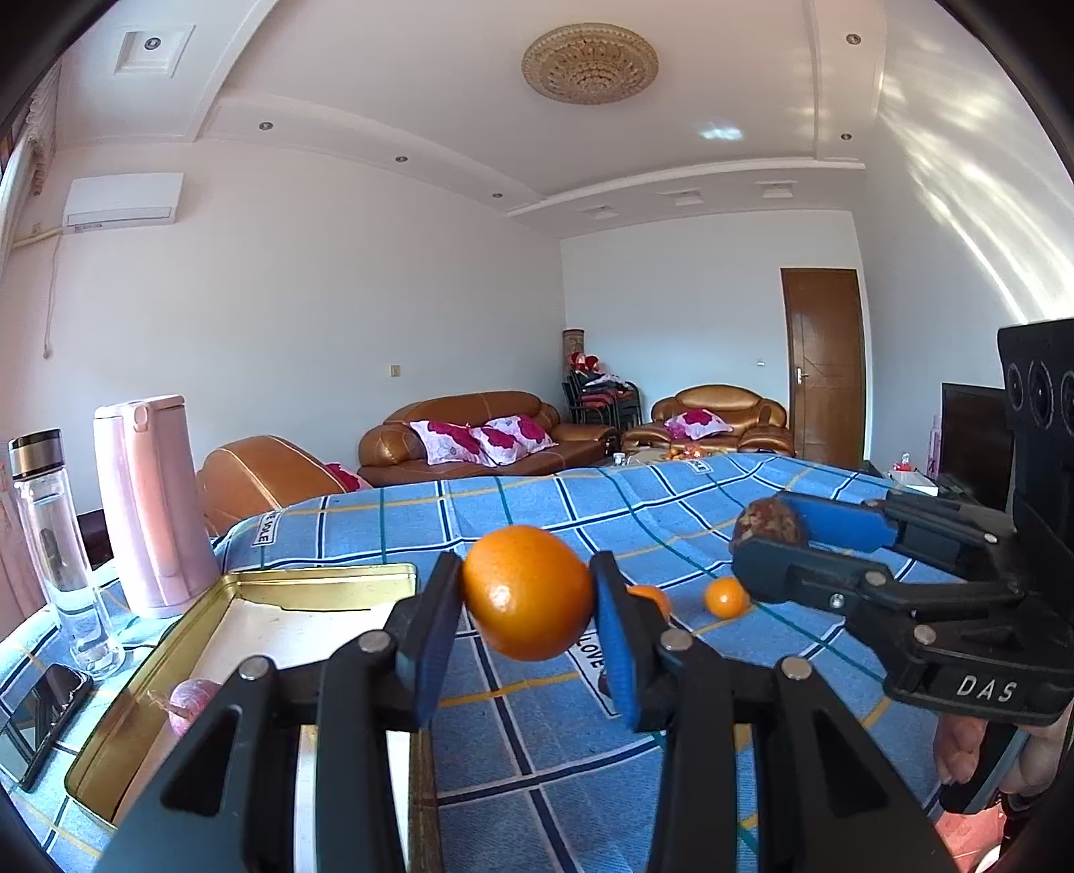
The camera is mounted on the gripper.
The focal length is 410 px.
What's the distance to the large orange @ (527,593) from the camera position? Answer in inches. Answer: 3.8 inches.
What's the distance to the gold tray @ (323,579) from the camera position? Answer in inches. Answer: 12.6 inches.
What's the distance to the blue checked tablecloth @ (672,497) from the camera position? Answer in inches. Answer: 21.1 inches.
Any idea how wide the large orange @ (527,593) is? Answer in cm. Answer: 3.3 centimeters.
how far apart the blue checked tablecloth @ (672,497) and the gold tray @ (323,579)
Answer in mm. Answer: 439 millimeters.
